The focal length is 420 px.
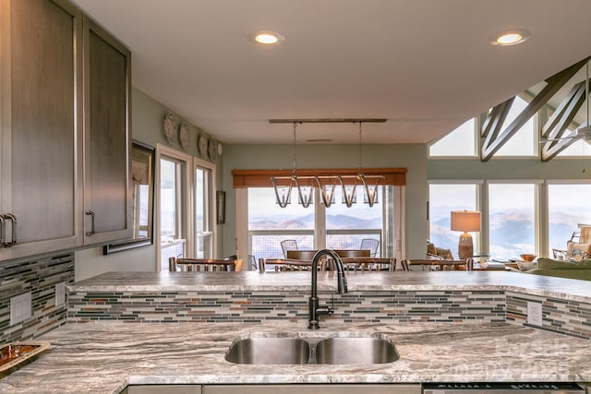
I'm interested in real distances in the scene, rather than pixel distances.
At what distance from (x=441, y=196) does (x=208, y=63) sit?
7251 mm

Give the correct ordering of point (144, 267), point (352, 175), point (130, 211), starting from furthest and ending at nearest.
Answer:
point (352, 175) → point (144, 267) → point (130, 211)

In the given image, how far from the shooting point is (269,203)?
250 inches

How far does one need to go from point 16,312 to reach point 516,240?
30.1ft

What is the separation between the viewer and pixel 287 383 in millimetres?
1431

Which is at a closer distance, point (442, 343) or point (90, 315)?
point (442, 343)

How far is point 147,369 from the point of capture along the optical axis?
1.46 metres

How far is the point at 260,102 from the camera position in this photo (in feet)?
11.6

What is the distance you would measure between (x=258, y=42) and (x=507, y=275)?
184cm

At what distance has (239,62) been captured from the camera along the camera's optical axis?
2.49m

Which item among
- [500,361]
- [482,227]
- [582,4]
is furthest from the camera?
[482,227]

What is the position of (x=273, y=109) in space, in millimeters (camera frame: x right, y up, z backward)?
(-196, 792, -3779)

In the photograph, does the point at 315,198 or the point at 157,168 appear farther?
the point at 315,198

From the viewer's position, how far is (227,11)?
183cm

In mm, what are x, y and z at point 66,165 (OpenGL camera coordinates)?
(-876, 120, -1599)

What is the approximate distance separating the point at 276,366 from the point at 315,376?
0.51ft

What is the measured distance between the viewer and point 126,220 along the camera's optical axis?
2.14m

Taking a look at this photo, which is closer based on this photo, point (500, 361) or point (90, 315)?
point (500, 361)

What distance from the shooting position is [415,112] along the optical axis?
12.9 ft

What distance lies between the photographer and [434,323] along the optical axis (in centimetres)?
201

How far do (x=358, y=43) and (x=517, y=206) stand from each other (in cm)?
796

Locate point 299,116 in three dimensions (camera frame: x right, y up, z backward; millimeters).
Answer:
(41, 792, -4129)

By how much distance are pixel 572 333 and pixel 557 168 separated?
325 inches
